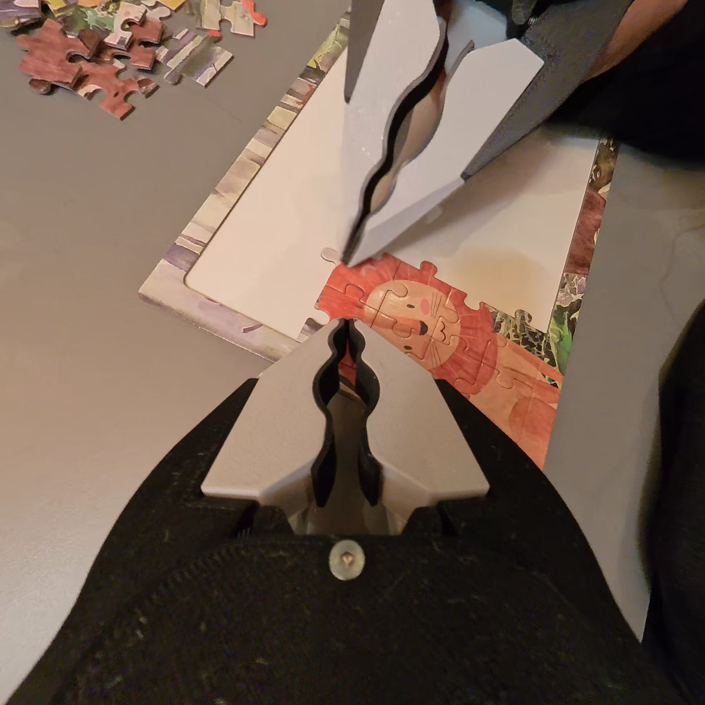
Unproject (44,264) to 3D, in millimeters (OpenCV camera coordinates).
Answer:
(-142, -40, 139)

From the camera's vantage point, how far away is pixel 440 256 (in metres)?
0.18

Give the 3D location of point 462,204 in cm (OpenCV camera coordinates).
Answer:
(6.8, -9.1, 18.7)

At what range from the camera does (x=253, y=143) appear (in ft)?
0.57

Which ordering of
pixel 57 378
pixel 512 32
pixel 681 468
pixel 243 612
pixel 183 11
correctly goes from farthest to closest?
pixel 183 11
pixel 681 468
pixel 57 378
pixel 512 32
pixel 243 612

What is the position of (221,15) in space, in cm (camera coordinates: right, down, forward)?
(-8.2, -21.1, 19.0)

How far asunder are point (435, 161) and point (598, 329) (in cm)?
14.2

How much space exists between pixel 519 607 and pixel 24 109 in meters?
0.28

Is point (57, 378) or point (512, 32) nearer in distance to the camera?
point (512, 32)

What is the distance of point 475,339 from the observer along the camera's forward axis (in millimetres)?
166

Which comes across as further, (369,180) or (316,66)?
(316,66)

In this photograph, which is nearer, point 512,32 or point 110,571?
point 110,571

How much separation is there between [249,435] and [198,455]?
0.01 metres

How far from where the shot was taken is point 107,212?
15.0 cm

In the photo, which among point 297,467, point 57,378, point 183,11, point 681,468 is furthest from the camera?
point 183,11

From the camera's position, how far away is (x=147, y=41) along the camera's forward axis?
0.589ft

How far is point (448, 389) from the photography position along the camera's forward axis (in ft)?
0.31

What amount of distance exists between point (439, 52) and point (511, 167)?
0.12 meters

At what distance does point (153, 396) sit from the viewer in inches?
5.25

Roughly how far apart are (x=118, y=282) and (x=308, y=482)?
0.458ft

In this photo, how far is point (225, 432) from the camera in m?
0.08

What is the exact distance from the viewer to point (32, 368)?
0.13 metres

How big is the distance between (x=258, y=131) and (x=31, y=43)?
0.12 meters
